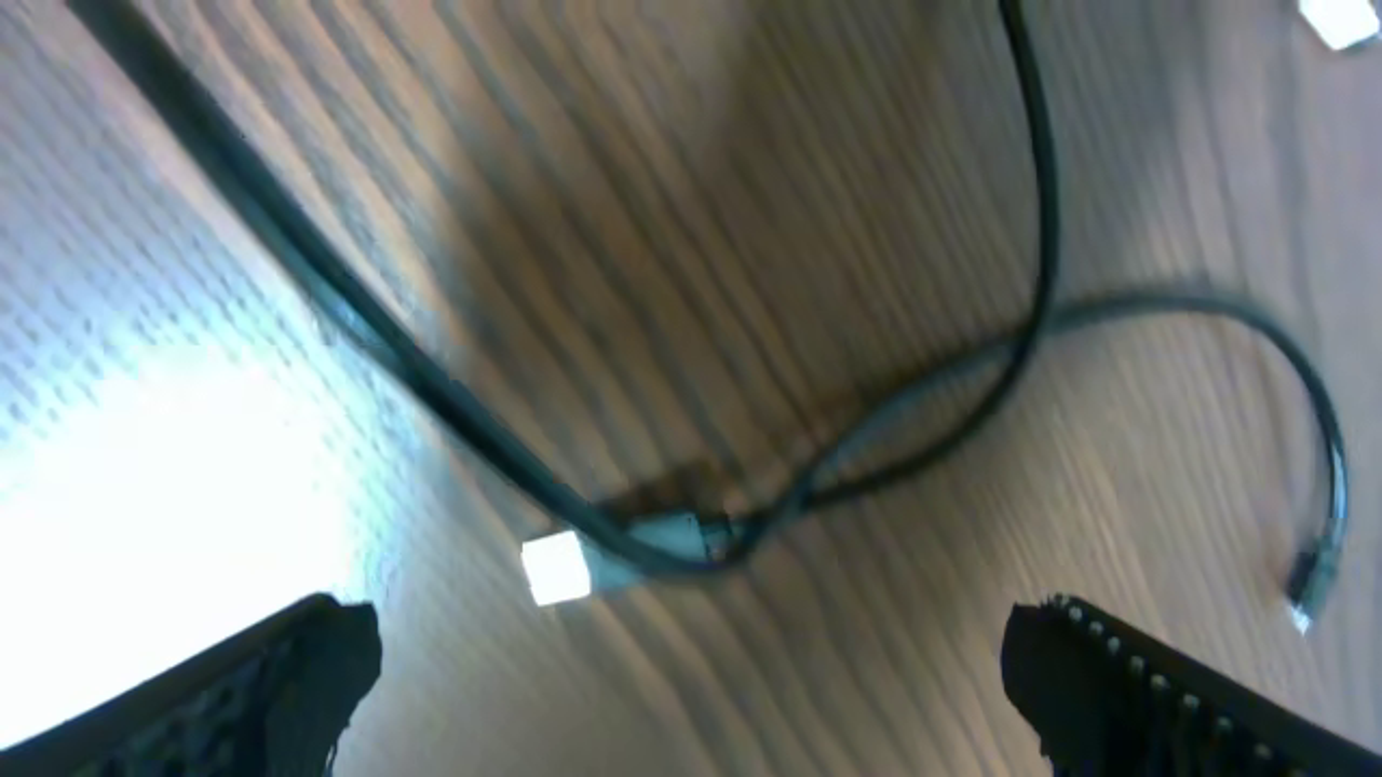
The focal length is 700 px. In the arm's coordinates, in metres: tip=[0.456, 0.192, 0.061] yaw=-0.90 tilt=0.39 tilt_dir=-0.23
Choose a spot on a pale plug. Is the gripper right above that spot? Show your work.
Pale plug: at (558, 566)
Going straight down, the gripper lands at: (599, 476)
Gap right in the picture ≈ -0.010 m
Gap up in the picture ≈ -0.021 m
Picture right, in the arm's axes = (cos(yaw), sin(yaw)) = (cos(-0.90), sin(-0.90)) = (0.622, -0.783)
Picture up, in the arm's axes = (-sin(yaw), cos(yaw)) = (0.783, 0.622)
Move = gap right · picture right + gap up · picture up = -0.010 · (0.622, -0.783) + (-0.021) · (0.783, 0.622) = (-0.023, -0.005) m
Goal = tip + move = (0.456, 0.192) + (-0.023, -0.005) = (0.433, 0.187) m
Length of the move = √((-0.023)² + (-0.005)²) = 0.024 m
Lined up (within 0.02 m)? 0.024 ≥ 0.02, so no
